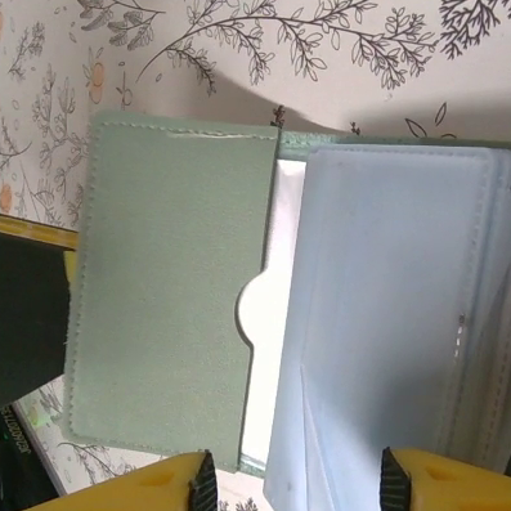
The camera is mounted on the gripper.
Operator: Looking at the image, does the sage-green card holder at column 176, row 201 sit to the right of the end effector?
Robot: No.
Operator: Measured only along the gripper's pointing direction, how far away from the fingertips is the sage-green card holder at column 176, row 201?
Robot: About 7.0 cm.
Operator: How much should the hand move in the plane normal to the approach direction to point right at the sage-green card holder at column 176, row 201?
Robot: Left by 3.4 cm, up by 3.2 cm.
